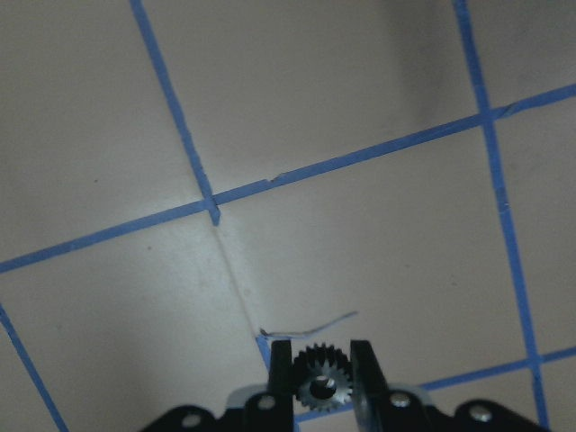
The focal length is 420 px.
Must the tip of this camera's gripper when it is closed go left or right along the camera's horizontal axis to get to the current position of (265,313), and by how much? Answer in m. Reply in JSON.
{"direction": "left", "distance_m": 0.036}

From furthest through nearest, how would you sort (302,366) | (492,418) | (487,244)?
1. (487,244)
2. (302,366)
3. (492,418)

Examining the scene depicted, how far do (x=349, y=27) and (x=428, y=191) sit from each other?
152 mm

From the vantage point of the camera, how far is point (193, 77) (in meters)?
0.35

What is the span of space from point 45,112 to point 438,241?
364mm

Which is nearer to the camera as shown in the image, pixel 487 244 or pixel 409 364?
pixel 487 244

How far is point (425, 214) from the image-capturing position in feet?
1.22

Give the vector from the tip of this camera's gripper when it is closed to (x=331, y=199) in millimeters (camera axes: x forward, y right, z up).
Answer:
(211, 25, 72)

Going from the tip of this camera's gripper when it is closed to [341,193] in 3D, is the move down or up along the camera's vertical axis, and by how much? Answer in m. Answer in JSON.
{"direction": "up", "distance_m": 0.077}

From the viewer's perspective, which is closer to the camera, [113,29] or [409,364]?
[113,29]

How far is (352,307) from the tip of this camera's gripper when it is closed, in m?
0.24

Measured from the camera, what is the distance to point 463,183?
0.36m

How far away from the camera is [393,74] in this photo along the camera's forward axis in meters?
0.34

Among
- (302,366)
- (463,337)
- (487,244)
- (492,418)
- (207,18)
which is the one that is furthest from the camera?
(463,337)

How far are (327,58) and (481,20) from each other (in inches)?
4.91

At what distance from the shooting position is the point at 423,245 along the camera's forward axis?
0.38 m

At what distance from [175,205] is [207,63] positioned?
126mm

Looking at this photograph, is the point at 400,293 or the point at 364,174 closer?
the point at 364,174

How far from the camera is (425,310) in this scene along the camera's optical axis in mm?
396

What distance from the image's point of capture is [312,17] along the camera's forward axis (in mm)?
333

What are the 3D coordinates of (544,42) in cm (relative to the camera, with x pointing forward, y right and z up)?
(33.1, 20.3, 13.8)

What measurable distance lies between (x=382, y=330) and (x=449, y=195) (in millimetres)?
143

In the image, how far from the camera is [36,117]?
36.2cm

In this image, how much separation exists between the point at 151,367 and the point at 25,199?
202mm

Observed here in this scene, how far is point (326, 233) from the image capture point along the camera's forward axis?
380mm

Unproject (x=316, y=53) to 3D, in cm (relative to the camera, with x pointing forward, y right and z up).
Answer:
(34.0, 2.1, 13.2)

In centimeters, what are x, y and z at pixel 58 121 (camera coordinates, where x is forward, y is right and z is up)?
(36.2, -20.1, 8.2)
